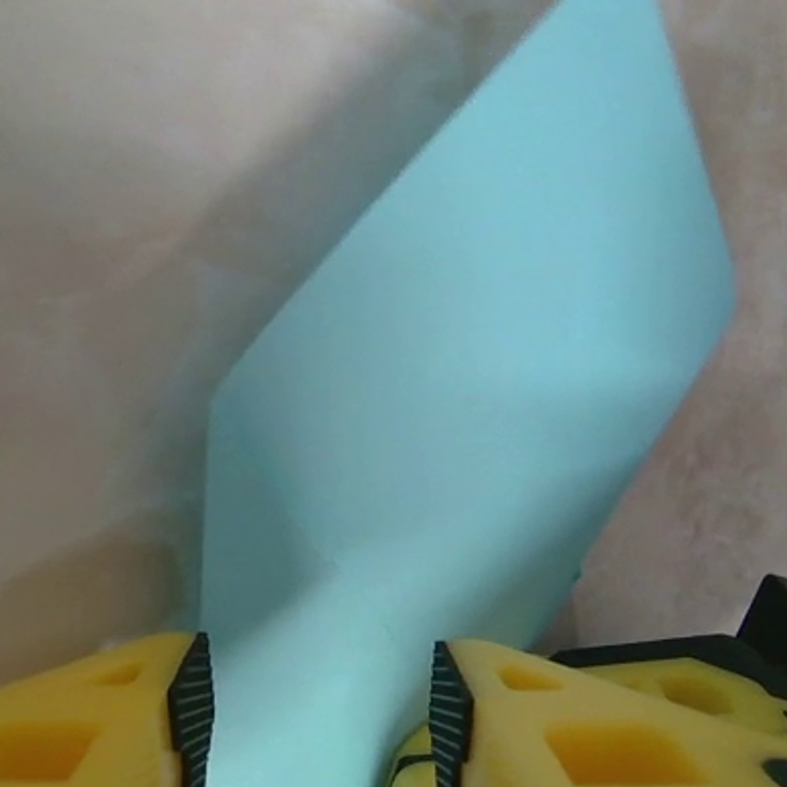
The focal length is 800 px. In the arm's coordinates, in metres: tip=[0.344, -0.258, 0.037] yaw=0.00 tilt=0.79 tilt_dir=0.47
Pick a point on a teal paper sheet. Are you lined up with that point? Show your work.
Teal paper sheet: at (435, 427)
Spot straight below the gripper: (225, 622)
Gap right in the image ≈ 0.038 m
Gap up in the image ≈ 0.023 m
Image right, in the arm's axes = (cos(yaw), sin(yaw)) = (cos(0.00), sin(0.00)) = (1.000, 0.000)
Image up, in the arm's axes = (-sin(yaw), cos(yaw)) = (0.000, 1.000)
Move = gap right · image right + gap up · image up = 0.038 · (1.000, 0.000) + 0.023 · (0.000, 1.000) = (0.038, 0.023) m
Target = tip + move = (0.344, -0.258) + (0.038, 0.023) = (0.382, -0.235) m
Distance to move = √(0.038² + 0.023²) = 0.044 m
Lined up (within 0.02 m)? 0.044 ≥ 0.02, so no
